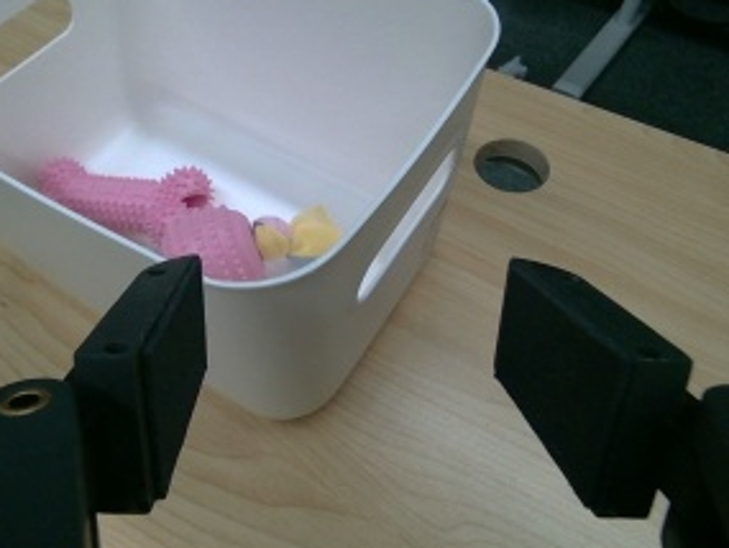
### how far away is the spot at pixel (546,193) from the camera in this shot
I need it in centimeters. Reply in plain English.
The spot at pixel (546,193) appears at a camera distance of 37.9 cm.

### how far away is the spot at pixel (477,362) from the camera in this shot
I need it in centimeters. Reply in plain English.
The spot at pixel (477,362) appears at a camera distance of 31.0 cm.

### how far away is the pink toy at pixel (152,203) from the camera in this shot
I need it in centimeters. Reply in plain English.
The pink toy at pixel (152,203) appears at a camera distance of 32.2 cm.

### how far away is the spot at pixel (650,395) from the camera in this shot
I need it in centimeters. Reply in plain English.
The spot at pixel (650,395) appears at a camera distance of 7.3 cm.

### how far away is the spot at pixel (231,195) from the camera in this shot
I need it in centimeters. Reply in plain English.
The spot at pixel (231,195) appears at a camera distance of 36.4 cm.

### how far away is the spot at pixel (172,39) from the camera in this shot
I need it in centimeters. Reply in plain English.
The spot at pixel (172,39) appears at a camera distance of 36.0 cm.

